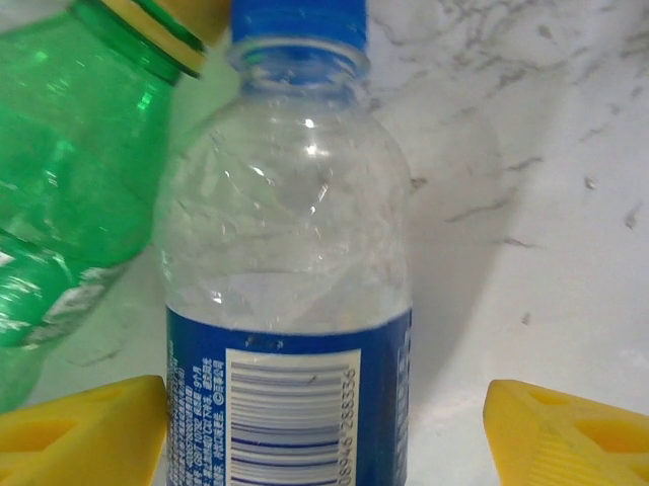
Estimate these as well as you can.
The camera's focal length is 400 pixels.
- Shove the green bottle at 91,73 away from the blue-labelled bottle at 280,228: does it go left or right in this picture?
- Left.
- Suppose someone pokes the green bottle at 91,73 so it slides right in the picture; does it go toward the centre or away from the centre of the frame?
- Toward the centre.
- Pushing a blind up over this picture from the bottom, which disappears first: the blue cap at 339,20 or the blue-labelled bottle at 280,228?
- The blue-labelled bottle.
